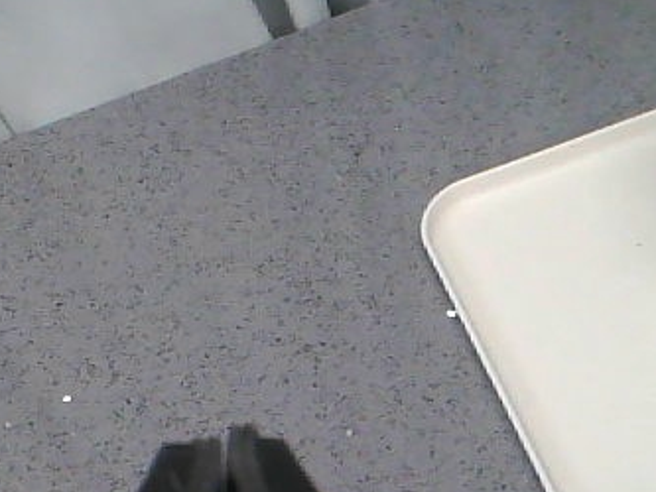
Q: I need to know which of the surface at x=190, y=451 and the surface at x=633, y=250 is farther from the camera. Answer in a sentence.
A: Of the two, the surface at x=190, y=451 and the surface at x=633, y=250, the farther is the surface at x=633, y=250.
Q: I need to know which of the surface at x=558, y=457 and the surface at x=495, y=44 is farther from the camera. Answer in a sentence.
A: Of the two, the surface at x=558, y=457 and the surface at x=495, y=44, the farther is the surface at x=495, y=44.
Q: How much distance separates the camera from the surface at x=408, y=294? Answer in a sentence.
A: From the viewpoint of this photo, the surface at x=408, y=294 is 20.5 inches away.
